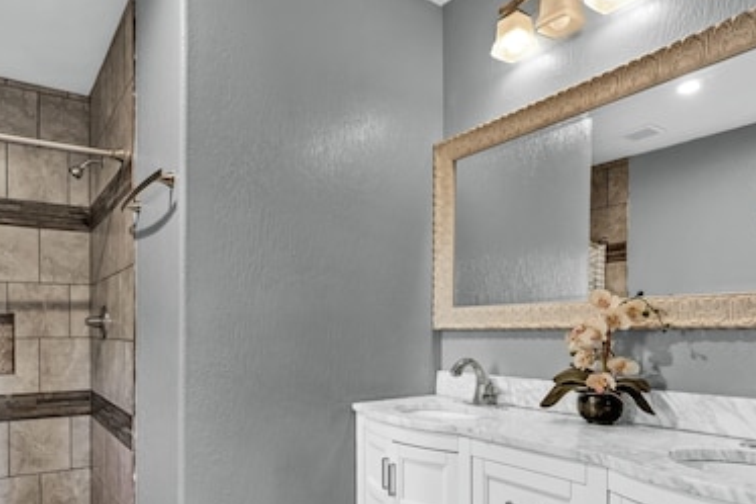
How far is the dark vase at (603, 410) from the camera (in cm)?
152.7
